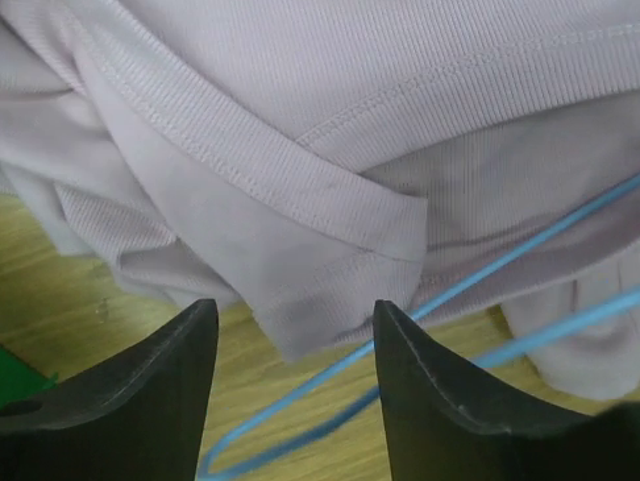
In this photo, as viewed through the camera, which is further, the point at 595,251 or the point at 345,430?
the point at 345,430

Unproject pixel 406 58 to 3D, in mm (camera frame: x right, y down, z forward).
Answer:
(29, -60, 172)

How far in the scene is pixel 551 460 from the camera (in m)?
0.04

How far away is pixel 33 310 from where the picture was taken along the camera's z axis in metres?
0.23

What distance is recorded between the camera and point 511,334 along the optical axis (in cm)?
24.5

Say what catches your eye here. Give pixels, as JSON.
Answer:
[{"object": "light-blue hanger", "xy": [524, 256]}]

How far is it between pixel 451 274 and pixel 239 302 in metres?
0.09

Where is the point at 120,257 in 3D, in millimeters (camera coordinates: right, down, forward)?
(-73, 6, 188)

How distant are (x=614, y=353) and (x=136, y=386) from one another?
22.4 cm

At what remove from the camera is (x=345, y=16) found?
0.551ft

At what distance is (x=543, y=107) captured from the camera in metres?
0.18

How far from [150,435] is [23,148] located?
12.0 cm

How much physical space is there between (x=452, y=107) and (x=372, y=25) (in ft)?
0.13

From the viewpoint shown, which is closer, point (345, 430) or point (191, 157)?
point (191, 157)

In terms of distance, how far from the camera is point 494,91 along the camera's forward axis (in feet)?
0.59

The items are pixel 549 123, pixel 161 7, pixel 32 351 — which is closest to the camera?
pixel 161 7

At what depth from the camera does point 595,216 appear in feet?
0.69

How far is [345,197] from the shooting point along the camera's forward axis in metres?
0.18
